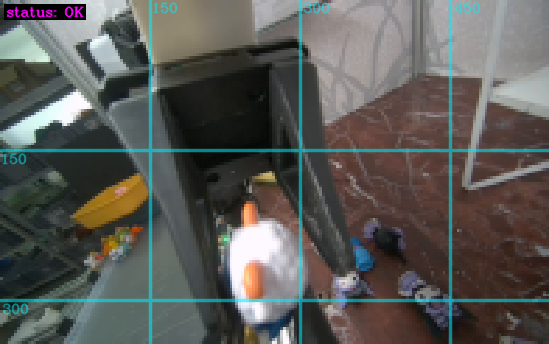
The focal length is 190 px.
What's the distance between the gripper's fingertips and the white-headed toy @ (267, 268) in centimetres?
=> 4.7
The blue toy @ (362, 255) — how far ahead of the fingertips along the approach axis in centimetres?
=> 14.7
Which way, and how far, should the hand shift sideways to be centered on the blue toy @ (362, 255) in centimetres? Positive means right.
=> 14.8
